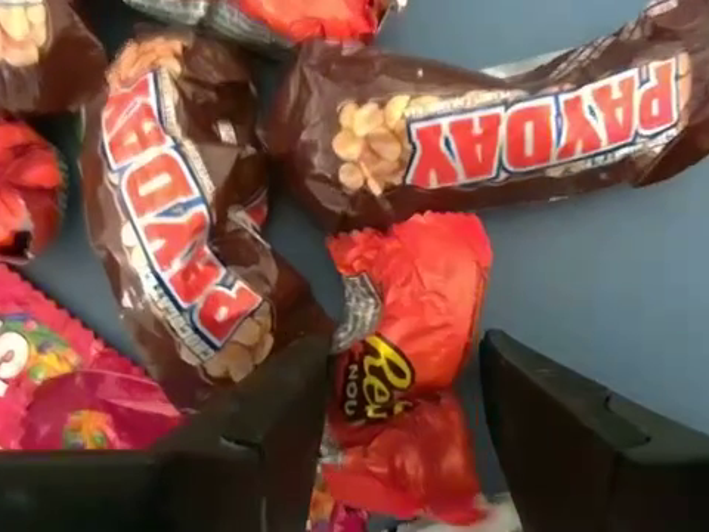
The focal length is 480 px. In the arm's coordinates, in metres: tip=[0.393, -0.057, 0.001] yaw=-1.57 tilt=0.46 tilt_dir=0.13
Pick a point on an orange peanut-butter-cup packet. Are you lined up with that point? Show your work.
Orange peanut-butter-cup packet: at (393, 362)
Where the gripper would land: (406, 350)
Gap right in the image: about -0.003 m
Gap up in the image: about -0.001 m
Image right, in the arm's axes = (cos(yaw), sin(yaw)) = (cos(-1.57), sin(-1.57)) = (0.001, -1.000)
Image up, in the arm's axes = (-sin(yaw), cos(yaw)) = (1.000, 0.001)
Move = gap right * image right + gap up * image up = -0.003 * (0.001, -1.000) + (-0.001) * (1.000, 0.001) = (-0.001, 0.003) m
New position = tip + move = (0.393, -0.057) + (-0.001, 0.003) = (0.392, -0.054) m
Length of the move = sqrt((-0.001)^2 + 0.003^2) = 0.003 m
Lined up (within 0.02 m)? 0.003 < 0.02, so yes
